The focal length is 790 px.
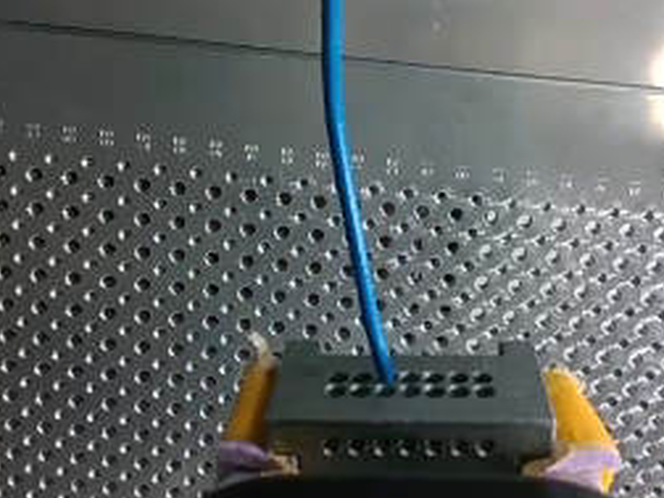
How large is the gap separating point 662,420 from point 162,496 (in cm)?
32.3

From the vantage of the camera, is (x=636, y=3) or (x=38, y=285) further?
(x=38, y=285)

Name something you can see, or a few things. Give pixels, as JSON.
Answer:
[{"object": "blue cable", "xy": [346, 159]}, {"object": "dark grey connector", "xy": [459, 417]}]

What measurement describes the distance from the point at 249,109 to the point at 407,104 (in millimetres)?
87

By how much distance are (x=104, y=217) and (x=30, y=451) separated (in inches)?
6.44

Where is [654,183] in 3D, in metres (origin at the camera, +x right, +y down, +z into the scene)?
(0.183, -0.038, 0.439)

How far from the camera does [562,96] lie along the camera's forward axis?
430 mm

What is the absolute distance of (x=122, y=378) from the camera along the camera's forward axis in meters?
0.497

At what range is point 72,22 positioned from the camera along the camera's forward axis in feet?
1.442

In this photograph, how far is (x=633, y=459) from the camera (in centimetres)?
49.2

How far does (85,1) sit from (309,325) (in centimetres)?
21.6

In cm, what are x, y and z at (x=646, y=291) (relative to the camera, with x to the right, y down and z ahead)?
(18.7, 2.5, 45.8)

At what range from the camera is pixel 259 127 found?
0.448 m

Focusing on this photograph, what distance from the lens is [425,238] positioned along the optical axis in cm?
45.8

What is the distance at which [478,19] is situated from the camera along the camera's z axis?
1.385 ft

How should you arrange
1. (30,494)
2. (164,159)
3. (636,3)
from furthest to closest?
(30,494) → (164,159) → (636,3)

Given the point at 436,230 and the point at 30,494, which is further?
the point at 30,494

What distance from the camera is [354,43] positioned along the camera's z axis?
431 mm
